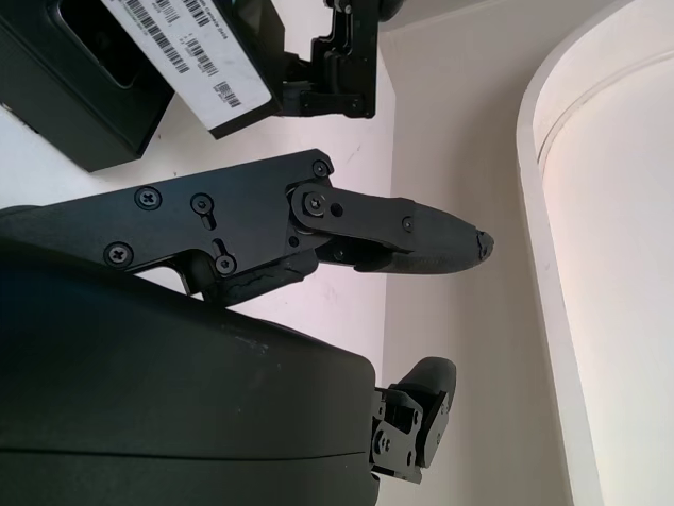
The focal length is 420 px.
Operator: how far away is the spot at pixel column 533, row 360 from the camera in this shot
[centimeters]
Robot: 67.8 centimeters
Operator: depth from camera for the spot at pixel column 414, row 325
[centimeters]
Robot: 74.1 centimeters
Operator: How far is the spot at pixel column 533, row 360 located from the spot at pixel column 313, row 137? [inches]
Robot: 20.1 inches
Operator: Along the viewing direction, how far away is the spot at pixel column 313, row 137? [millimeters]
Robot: 470 millimeters
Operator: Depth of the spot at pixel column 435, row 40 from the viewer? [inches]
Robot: 39.1 inches
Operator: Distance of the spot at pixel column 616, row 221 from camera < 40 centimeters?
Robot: no
